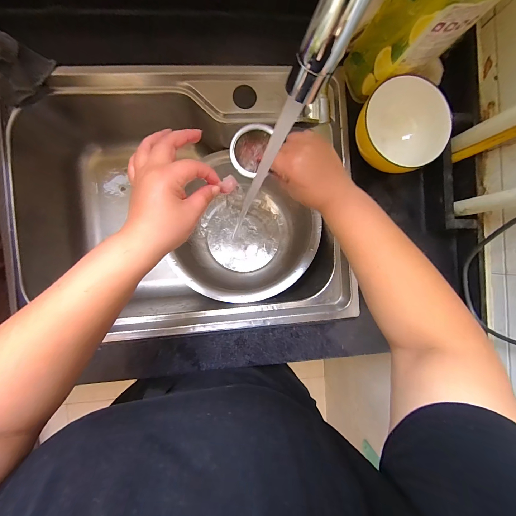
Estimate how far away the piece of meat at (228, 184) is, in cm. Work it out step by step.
Edge pixels: (229, 175), (229, 193)
Real span ≈ 2.2 cm
Apparent span = 193 − 175 = 18 px
Focal length ≈ 260 px
Distance = focal length × real span ÷ apparent span = 260 × 2.2 ÷ 18 = 31.8 cm
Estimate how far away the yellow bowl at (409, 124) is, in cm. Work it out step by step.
Edge pixels: (403, 75), (403, 173)
Real span ≈ 15.4 cm
Apparent span = 173 − 75 = 98 px
Distance = focal length × real span ÷ apparent span = 260 × 15.4 ÷ 98 = 40.9 cm
